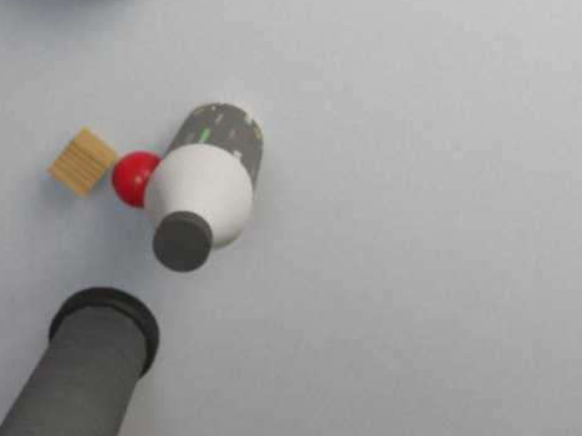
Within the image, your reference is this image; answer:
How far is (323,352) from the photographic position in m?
0.62

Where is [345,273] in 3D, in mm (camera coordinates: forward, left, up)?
(593, -44, -45)

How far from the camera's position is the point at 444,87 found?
531mm

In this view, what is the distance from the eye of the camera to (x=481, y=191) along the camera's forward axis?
562 mm

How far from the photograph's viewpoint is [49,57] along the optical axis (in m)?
0.53

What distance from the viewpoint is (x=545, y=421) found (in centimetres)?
64.5

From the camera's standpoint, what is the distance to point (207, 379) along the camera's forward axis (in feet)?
2.09

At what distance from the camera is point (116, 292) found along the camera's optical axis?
1.968 ft

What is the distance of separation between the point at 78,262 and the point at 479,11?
0.36 metres

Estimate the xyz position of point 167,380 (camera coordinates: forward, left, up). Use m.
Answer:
(0.640, 0.108, -0.143)

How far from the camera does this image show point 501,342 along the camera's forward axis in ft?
2.02

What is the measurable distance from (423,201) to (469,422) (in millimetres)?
219
